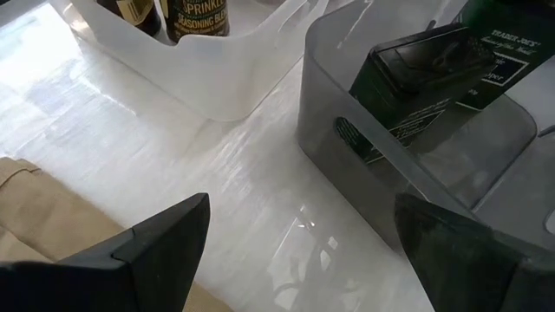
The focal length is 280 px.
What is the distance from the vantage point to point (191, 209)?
0.087 m

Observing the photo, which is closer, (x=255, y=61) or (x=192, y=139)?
(x=255, y=61)

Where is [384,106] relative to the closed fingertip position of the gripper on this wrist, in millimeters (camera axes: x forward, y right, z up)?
(20, 39, 43)

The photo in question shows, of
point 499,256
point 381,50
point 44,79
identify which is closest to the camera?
point 499,256

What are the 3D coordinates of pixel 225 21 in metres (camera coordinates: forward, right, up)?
(0.211, -0.041, 0.104)

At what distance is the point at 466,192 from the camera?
198 mm

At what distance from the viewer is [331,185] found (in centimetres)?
18.9

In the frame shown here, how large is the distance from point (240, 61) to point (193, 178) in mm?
81

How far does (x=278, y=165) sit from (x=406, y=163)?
0.310ft

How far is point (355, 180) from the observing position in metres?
0.157

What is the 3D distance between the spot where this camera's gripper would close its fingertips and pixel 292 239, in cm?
6.8

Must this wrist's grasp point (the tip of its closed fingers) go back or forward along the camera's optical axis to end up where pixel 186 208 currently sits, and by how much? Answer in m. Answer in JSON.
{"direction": "back", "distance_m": 0.021}

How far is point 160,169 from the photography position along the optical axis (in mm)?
181

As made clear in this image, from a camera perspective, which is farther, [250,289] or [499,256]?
[250,289]

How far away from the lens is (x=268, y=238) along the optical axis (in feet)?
0.556

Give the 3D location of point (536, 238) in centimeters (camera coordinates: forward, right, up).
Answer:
(18.9, 17.5, -5.5)

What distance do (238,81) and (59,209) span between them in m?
0.123

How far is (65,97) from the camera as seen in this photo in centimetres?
19.5

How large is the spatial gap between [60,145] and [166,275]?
160 mm

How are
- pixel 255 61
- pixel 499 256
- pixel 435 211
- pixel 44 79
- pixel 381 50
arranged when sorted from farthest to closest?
1. pixel 44 79
2. pixel 255 61
3. pixel 381 50
4. pixel 435 211
5. pixel 499 256

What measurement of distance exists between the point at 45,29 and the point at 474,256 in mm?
304

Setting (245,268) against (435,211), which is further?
(245,268)

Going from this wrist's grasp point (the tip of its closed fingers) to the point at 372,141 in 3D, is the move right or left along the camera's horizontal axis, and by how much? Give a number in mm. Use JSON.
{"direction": "right", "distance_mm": 30}

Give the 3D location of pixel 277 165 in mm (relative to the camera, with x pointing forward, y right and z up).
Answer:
(191, -1, -4)

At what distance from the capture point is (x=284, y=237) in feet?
0.561

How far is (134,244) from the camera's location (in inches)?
2.52

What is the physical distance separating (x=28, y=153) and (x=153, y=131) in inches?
2.98
